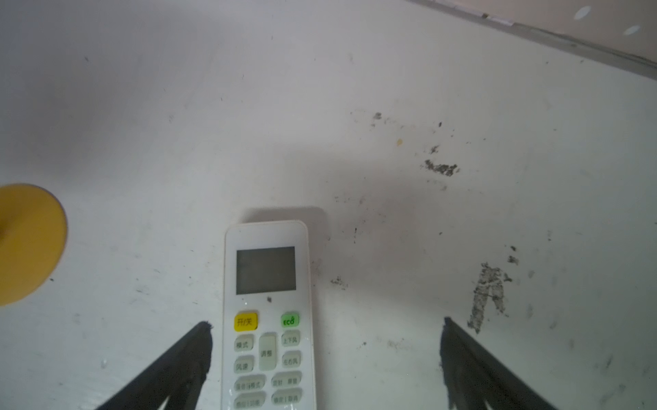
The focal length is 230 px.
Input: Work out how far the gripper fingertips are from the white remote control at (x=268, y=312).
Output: 2.4 inches.
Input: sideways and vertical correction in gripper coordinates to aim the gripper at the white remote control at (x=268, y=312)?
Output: Left 1.4 inches, then down 1.3 inches.
